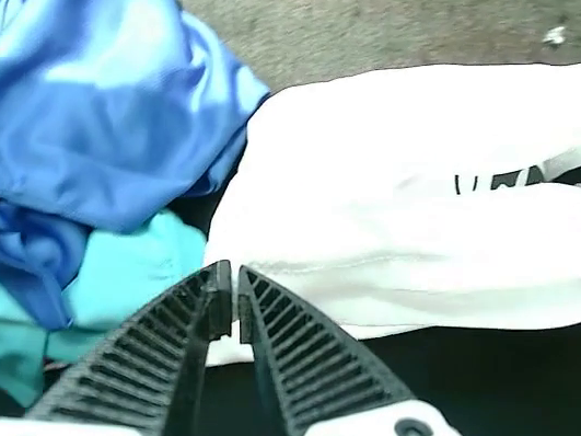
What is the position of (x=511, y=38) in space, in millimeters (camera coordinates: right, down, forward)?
(135, -109, 307)

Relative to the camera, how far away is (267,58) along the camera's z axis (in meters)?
0.33

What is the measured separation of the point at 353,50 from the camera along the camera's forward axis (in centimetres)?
32.0

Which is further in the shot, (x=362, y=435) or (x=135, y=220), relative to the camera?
(x=135, y=220)

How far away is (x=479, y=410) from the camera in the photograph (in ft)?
0.95

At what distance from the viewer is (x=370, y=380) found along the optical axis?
9.1cm

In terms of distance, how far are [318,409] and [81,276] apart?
0.21m

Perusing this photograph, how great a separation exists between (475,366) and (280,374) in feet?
0.77

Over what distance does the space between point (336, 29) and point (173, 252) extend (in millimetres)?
175

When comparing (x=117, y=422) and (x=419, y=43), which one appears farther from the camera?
(x=419, y=43)

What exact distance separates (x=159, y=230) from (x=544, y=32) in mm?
257

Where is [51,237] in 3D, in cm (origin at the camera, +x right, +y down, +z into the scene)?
(-12.5, 1.0, 25.9)

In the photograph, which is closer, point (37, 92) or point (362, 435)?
point (362, 435)

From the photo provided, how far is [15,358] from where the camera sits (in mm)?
269

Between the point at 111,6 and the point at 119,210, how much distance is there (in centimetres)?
11.6

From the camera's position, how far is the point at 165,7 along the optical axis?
277mm

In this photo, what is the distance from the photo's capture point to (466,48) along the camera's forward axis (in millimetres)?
310

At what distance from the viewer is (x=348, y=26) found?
0.32m

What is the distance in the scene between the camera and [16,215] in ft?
0.83

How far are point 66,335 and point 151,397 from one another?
207mm

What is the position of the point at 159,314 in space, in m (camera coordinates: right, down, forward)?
(-0.029, 0.021, 0.110)
